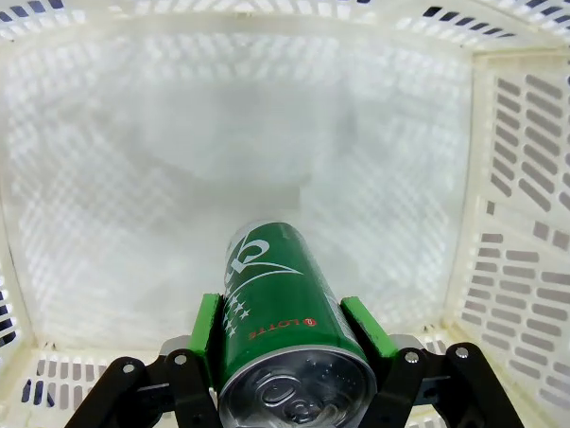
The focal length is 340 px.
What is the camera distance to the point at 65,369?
0.202m

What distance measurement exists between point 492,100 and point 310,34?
0.456ft

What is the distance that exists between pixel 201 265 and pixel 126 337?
88 millimetres

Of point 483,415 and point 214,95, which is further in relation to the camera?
point 214,95

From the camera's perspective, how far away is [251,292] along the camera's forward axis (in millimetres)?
130

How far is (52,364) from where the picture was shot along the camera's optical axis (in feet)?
0.670

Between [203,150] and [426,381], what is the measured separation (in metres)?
0.174

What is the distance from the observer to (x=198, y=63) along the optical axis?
19.0cm

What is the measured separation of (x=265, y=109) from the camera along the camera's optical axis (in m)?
0.206

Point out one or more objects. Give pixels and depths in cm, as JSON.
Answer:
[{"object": "green drink can", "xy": [277, 297], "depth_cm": 12.1}]

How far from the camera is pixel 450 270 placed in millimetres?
266

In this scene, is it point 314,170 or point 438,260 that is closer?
point 314,170

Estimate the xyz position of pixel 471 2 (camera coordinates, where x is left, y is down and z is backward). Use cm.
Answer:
(-8.6, -9.8, -12.1)

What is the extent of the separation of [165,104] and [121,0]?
72 mm

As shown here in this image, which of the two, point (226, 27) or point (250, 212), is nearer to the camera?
point (226, 27)

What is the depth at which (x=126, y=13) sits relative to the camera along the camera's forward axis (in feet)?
0.522

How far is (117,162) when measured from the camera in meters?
0.199

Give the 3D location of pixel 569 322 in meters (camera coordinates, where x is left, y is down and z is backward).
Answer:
(-0.168, 0.063, -0.145)
